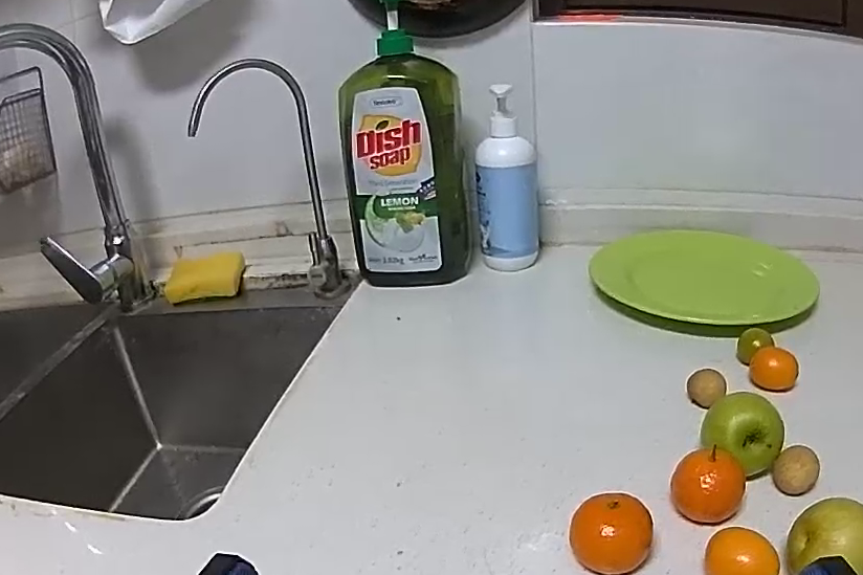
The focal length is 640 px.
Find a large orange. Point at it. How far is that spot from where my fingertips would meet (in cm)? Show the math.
Where the fingertips would meet: pixel (524, 544), depth: about 13.1 cm
Large orange: pixel (614, 524), depth: about 30.2 cm
Ahead = object depth - fingertip depth = 30.2 - 13.1 = 17.1 cm
Right of the fingertips: about 4.3 cm
Down from the fingertips: about 3.6 cm
Straight-line distance = sqrt(ahead^2 + right^2 + down^2) = sqrt(17.1^2 + 4.3^2 + 3.6^2) = 18.0 cm
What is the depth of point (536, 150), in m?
0.68
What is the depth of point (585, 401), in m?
0.45
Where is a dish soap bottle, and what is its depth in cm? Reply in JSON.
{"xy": [398, 108], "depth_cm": 53.5}
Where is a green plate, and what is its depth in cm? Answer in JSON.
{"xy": [678, 273], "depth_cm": 62.2}
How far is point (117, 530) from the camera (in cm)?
34.0
